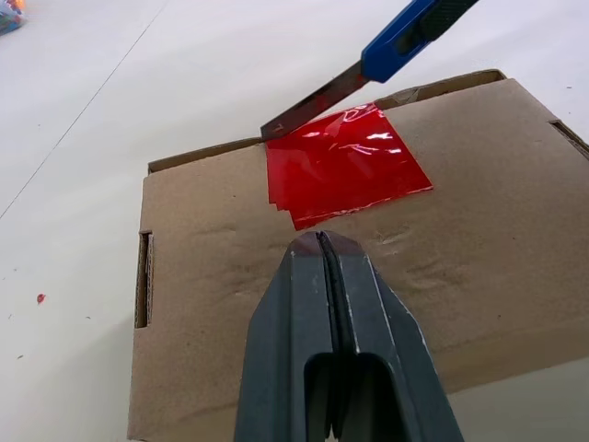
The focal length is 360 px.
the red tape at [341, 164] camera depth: 13 cm.
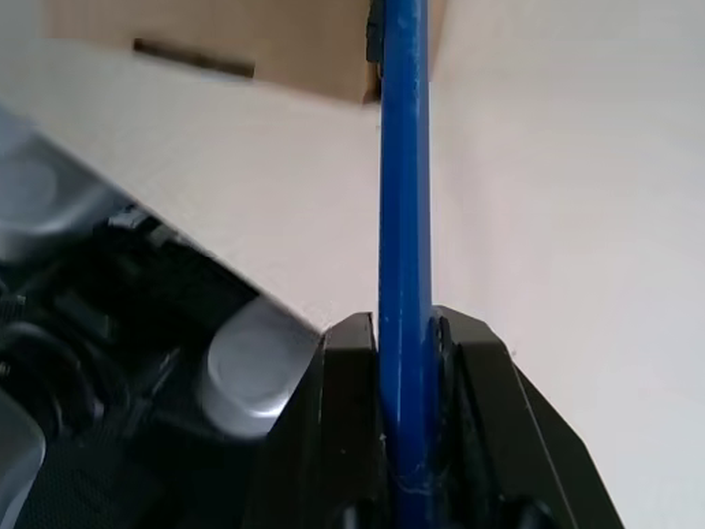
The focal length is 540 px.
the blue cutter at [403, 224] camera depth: 8 cm.
